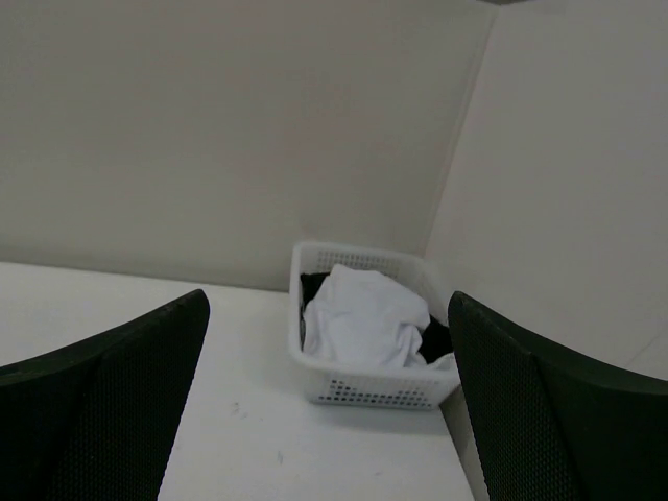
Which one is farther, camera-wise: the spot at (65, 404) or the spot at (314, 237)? The spot at (314, 237).
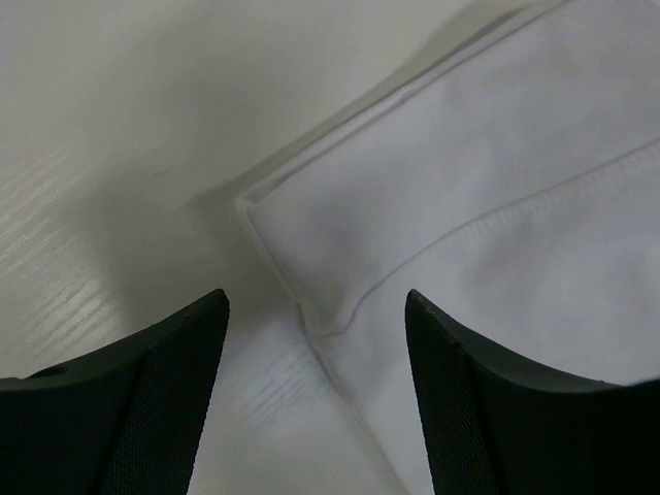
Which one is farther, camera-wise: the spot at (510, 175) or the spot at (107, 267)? The spot at (510, 175).
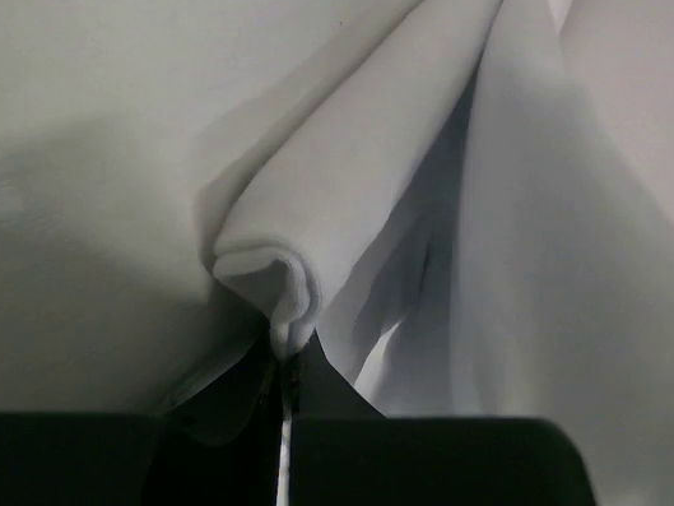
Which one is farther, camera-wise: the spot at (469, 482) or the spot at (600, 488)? The spot at (600, 488).
